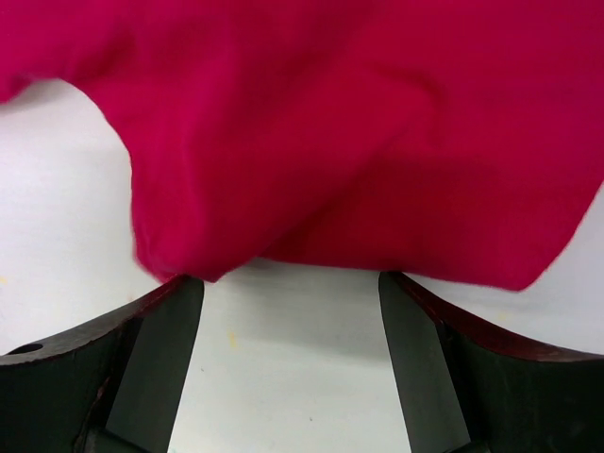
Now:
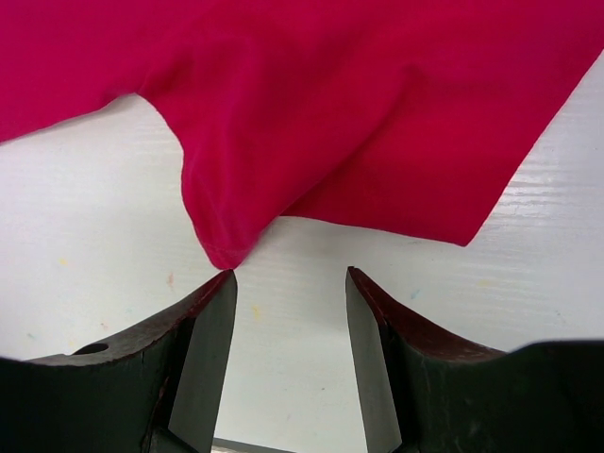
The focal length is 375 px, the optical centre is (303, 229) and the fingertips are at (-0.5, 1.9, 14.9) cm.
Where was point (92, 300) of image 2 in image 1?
[43, 321]
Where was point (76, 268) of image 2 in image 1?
[21, 287]
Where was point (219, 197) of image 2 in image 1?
[178, 214]
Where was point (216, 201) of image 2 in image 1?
[175, 218]
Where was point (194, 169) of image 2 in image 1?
[145, 178]
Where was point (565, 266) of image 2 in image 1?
out of view
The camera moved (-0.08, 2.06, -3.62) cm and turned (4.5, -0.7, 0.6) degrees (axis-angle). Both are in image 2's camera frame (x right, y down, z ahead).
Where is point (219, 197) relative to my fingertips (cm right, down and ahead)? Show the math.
Match in image 1: (178, 214)
Lens distortion: small
Corrected for the turn = (178, 214) rotated by (-4.5, 0.7, -0.6) degrees = (183, 245)
Parallax in y = 245 - 197 = 48 px
Pixels from centre = 245 - 229 = 16 px
Depth = (focal length * move down - pixels from centre * move ahead) / parallax = (375 * 2.06 - 16 * (-3.62)) / 48 = (772.5 - (-57.92)) / 48 = 830.42 / 48 = 17.3 cm
Right of the camera = (x - centre x) * depth / focal length = (219 - 303) * 17.3 / 375 = -3.9 cm
Down from the camera = (y - centre y) * depth / focal length = (197 - 229) * 17.3 / 375 = -1.5 cm
From the fingertips = (right, down, depth) - fingertips = (-3.9, -1.5, 17.3) - (-0.5, 1.9, 14.9) = (-3.4, -3.4, 2.4) cm
Between the fingers? no
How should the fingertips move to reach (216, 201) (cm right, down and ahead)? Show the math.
Match in image 1: (175, 218)
Lens distortion: small
Corrected for the turn = (175, 218) rotated by (-4.5, 0.7, -0.6) degrees = (180, 249)
Parallax in y = 249 - 201 = 48 px
Pixels from centre = 249 - 229 = 20 px
Depth = (focal length * move down - pixels from centre * move ahead) / parallax = (375 * 2.06 - 20 * (-3.62)) / 48 = (772.5 - (-72.4)) / 48 = 844.9 / 48 = 17.6 cm
Right of the camera = (x - centre x) * depth / focal length = (216 - 303) * 17.6 / 375 = -4.1 cm
Down from the camera = (y - centre y) * depth / focal length = (201 - 229) * 17.6 / 375 = -1.3 cm
From the fingertips = (right, down, depth) - fingertips = (-4.1, -1.3, 17.6) - (-0.5, 1.9, 14.9) = (-3.6, -3.2, 2.7) cm
Between the fingers? no
